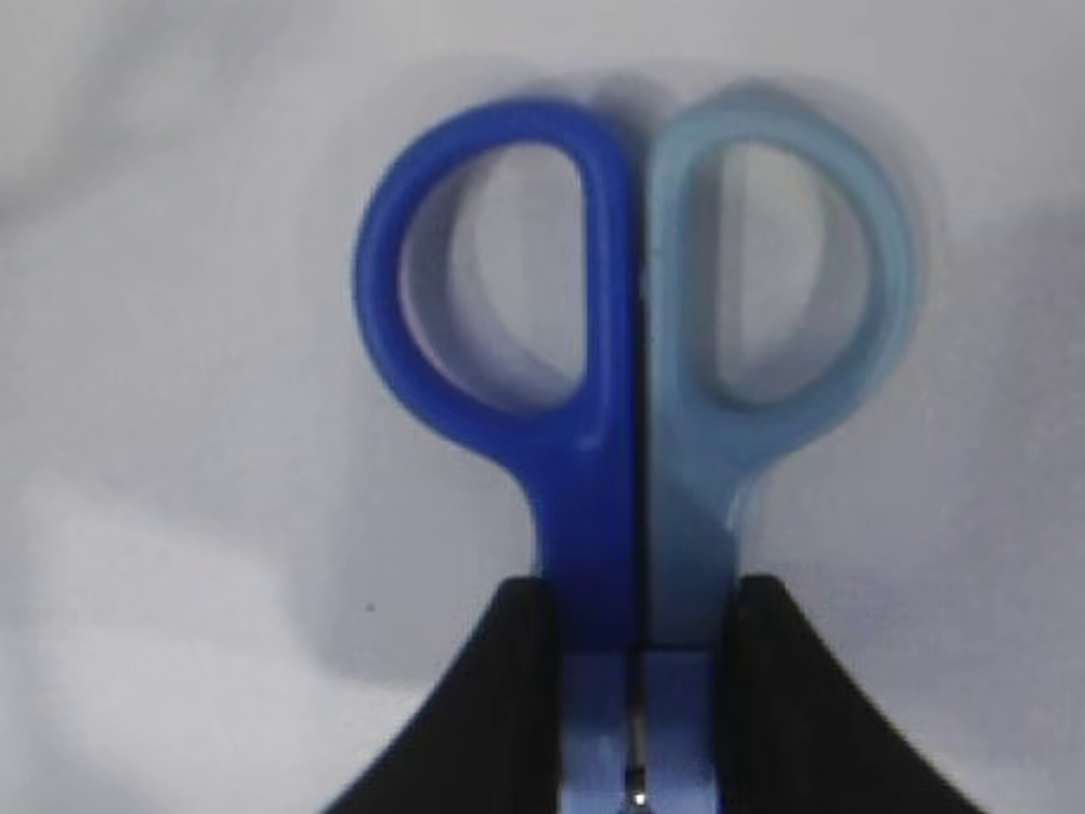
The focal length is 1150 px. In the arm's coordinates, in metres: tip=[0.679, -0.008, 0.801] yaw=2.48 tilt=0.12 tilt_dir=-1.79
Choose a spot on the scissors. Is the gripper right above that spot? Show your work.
Scissors: pixel (640, 369)
Going straight down, the gripper lands at: (632, 611)
Offset right in the picture ≈ 0.001 m
Offset up in the picture ≈ 0.027 m
Picture right, in the arm's axes = (cos(yaw), sin(yaw)) = (cos(2.48), sin(2.48)) = (-0.789, 0.614)
Picture up, in the arm's axes = (-sin(yaw), cos(yaw)) = (-0.614, -0.789)
Move = offset right * picture right + offset up * picture up = 0.001 * (-0.789, 0.614) + 0.027 * (-0.614, -0.789) = (-0.017, -0.021) m
Goal = tip + move = (0.679, -0.008) + (-0.017, -0.021) = (0.662, -0.029) m
Length of the move = sqrt((-0.017)^2 + (-0.021)^2) = 0.027 m
Lined up (within 0.02 m)? 0.027 >= 0.02, so no
